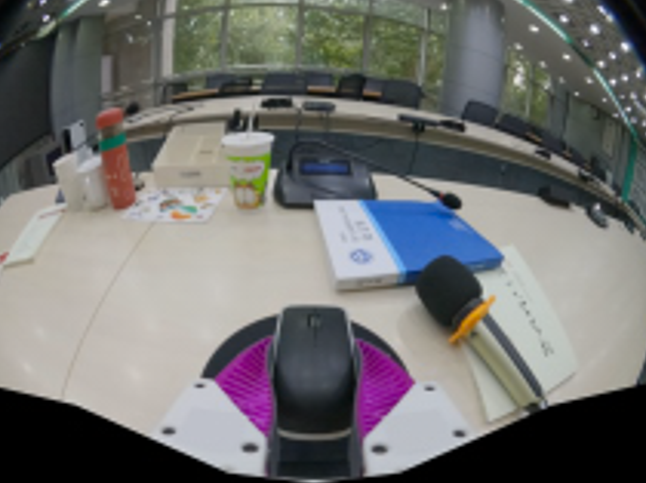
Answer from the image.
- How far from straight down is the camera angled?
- approximately 54 degrees
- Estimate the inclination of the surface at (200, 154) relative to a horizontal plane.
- approximately 27 degrees
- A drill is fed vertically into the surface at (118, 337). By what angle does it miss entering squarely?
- approximately 0 degrees
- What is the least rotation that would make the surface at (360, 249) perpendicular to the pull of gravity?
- approximately 2 degrees
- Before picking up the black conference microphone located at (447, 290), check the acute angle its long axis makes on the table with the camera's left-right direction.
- approximately 51 degrees
